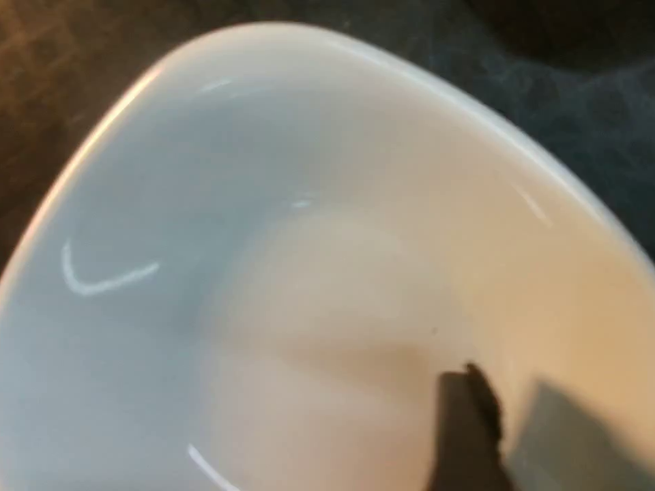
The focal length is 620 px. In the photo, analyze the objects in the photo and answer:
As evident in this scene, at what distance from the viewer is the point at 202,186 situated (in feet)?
0.451

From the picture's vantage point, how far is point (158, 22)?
0.168m

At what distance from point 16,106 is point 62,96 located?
0.051 ft

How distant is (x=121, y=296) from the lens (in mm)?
144

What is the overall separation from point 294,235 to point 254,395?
0.129ft

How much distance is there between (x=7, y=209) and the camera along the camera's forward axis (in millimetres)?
185

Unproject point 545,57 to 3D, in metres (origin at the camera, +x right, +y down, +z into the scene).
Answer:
(0.051, -0.044, 0.143)

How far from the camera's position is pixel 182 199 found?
5.45 inches

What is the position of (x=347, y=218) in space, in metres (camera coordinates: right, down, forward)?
(0.005, -0.006, 0.138)

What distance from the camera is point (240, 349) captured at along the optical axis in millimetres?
147

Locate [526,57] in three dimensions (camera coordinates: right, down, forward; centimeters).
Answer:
(4.6, -4.4, 14.4)

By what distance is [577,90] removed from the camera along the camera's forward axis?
14.1 centimetres

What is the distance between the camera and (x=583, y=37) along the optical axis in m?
0.140

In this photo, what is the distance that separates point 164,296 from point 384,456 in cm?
6.3

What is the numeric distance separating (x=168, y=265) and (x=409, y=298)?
5.6 centimetres

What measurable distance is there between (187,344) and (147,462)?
28 millimetres

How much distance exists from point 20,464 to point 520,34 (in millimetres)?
147

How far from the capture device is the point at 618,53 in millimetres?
139
